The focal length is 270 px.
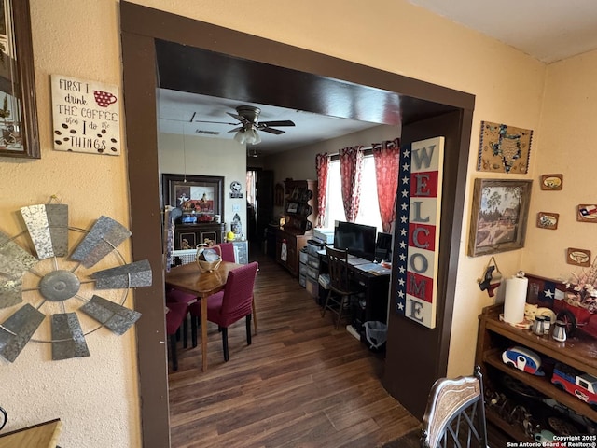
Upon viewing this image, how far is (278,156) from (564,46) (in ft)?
17.6

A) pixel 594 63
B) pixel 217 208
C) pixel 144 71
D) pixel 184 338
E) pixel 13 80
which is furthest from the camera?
pixel 217 208

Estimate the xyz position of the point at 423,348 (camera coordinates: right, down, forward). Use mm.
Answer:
(803, 797, 1712)

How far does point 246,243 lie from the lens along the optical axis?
4754 millimetres

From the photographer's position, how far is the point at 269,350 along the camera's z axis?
103 inches

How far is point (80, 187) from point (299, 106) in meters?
1.06

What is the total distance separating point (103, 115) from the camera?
770 millimetres

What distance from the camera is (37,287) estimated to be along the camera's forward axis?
0.74m

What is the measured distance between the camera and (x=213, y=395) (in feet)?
6.66

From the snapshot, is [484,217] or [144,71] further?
[484,217]

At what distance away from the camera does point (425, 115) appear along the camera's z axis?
5.15 feet

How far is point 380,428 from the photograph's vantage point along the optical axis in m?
1.75

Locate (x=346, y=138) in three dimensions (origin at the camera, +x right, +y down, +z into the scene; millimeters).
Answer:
(722, -1283, 4023)

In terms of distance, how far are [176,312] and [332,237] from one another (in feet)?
8.20

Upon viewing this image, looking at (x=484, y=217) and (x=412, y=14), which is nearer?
(x=412, y=14)

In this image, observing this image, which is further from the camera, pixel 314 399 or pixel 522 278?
pixel 314 399

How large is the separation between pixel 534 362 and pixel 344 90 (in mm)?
1837

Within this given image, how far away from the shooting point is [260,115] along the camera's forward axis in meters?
3.15

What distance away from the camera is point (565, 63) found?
1634mm

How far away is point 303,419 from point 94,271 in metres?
1.70

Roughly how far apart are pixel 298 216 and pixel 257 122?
224cm

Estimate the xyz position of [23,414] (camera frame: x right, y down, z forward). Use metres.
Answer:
(-0.78, 0.54, 0.76)

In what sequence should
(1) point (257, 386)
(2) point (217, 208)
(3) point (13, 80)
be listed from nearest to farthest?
(3) point (13, 80) < (1) point (257, 386) < (2) point (217, 208)
